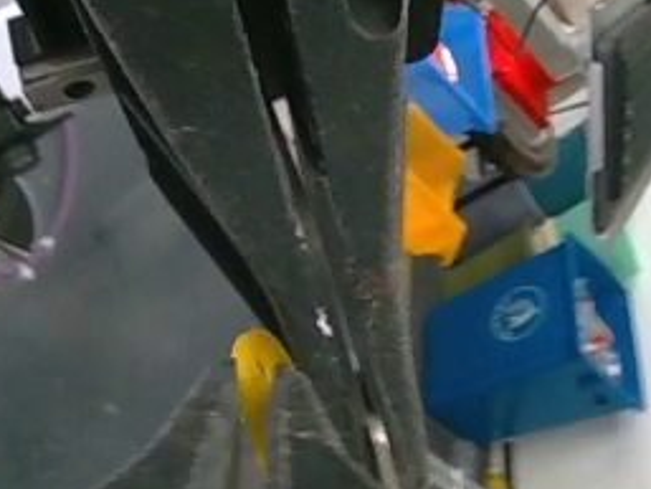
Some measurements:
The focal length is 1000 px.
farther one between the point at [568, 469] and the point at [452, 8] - The point at [568, 469].
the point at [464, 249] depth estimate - 9.7 ft.
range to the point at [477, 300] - 8.8 ft.
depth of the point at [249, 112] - 0.4 ft.
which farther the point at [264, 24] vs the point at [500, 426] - The point at [500, 426].
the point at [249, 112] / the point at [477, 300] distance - 8.5 ft.
